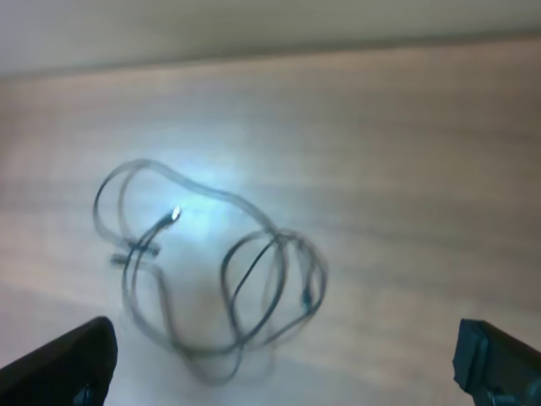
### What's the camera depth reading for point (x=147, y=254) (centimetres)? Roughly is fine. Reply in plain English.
Looking through the camera, point (x=147, y=254) is about 55 cm away.

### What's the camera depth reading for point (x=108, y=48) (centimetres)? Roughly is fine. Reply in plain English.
Looking through the camera, point (x=108, y=48) is about 60 cm away.

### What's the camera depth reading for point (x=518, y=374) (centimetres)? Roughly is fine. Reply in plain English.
Looking through the camera, point (x=518, y=374) is about 7 cm away.

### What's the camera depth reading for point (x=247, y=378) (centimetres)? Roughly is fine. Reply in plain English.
Looking through the camera, point (x=247, y=378) is about 45 cm away.

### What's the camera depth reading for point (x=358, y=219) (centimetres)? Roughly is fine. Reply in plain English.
Looking through the camera, point (x=358, y=219) is about 43 cm away.

